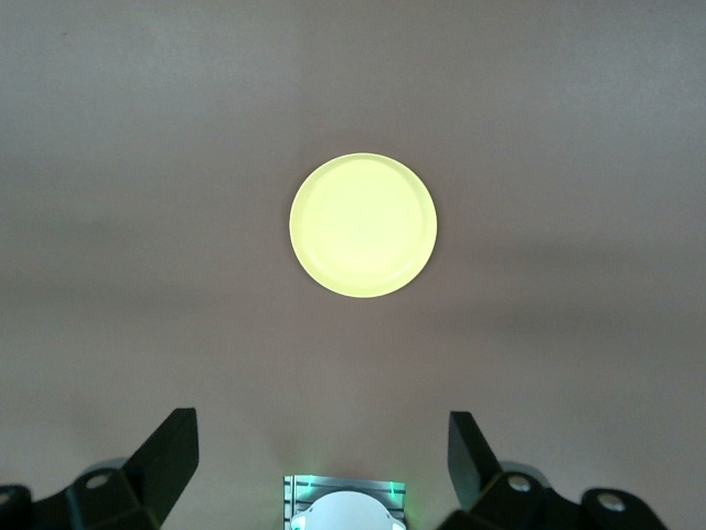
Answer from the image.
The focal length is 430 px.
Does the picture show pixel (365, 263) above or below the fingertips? Above.
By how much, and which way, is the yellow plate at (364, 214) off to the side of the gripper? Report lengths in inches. 1.0 in to the right.
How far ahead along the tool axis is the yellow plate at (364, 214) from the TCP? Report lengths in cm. Roughly 39.7 cm.
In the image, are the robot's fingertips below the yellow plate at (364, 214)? Yes.
